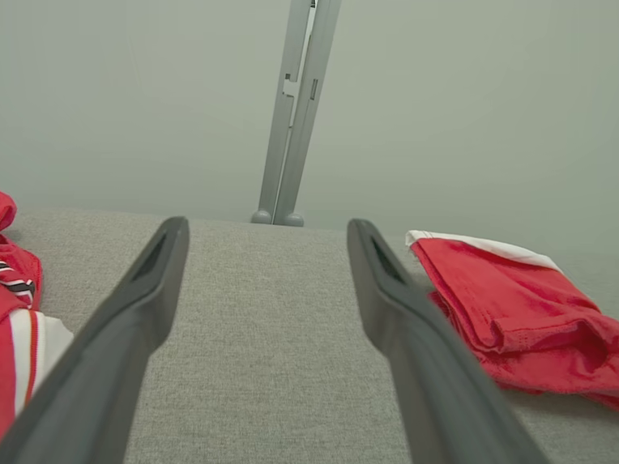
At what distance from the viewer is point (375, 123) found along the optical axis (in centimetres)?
74.0

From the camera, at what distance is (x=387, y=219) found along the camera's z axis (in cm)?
84.6

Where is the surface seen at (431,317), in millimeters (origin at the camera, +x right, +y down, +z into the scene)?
(23, 16, 80)

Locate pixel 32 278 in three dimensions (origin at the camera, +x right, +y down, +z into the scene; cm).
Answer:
(-20.0, 3.4, 26.4)

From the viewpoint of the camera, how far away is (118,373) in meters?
0.063

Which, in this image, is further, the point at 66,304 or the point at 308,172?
the point at 308,172

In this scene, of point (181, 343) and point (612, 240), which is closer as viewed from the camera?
point (181, 343)

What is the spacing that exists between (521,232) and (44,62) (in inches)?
39.10

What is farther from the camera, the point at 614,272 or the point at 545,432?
the point at 614,272

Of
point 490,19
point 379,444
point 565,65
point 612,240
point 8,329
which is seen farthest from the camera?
point 612,240

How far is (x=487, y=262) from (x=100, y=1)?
0.632 m

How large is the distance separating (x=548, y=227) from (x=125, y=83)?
3.013 feet

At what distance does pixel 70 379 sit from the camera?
0.058m

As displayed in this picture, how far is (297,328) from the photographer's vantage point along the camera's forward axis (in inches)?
12.10

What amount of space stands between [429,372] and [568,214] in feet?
3.344

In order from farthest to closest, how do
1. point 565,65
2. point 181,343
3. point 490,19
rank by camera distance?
point 565,65 → point 490,19 → point 181,343

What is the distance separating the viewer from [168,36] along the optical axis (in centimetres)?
59.3

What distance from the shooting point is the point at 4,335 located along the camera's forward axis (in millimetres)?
174

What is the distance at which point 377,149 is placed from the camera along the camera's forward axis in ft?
2.514

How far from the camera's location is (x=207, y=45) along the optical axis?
24.17 inches

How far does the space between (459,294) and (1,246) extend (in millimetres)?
351

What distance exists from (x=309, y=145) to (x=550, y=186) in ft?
1.728

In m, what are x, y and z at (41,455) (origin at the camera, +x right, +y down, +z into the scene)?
(-0.036, 0.030, 0.049)
